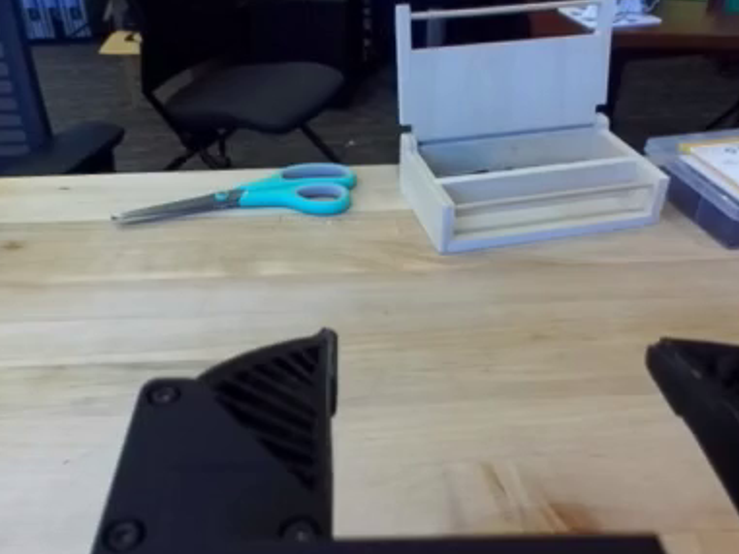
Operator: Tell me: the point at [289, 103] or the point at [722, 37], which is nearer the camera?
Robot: point at [722, 37]
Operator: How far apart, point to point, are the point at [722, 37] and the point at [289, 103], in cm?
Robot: 94.7
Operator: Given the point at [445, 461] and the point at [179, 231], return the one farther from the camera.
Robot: point at [179, 231]
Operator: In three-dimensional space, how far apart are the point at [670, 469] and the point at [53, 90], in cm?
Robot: 319.5
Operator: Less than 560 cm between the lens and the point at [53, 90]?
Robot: yes
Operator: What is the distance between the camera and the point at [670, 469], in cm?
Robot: 36.2
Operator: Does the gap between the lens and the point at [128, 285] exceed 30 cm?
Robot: yes
